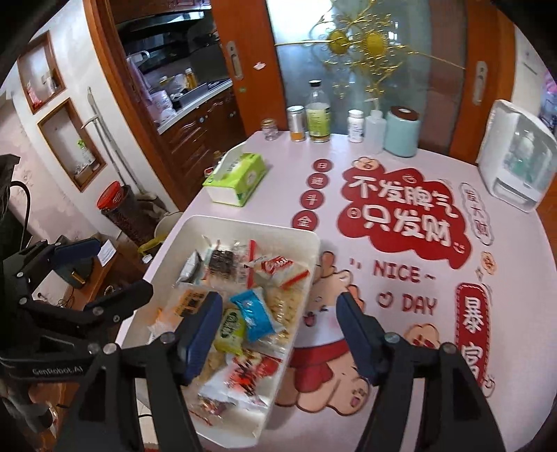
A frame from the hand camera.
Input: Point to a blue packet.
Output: (256, 313)
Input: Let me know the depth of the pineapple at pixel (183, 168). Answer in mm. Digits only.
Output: Not in this picture
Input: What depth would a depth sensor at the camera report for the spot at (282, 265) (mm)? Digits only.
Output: 338
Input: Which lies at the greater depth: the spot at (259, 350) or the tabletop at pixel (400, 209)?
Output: tabletop at pixel (400, 209)
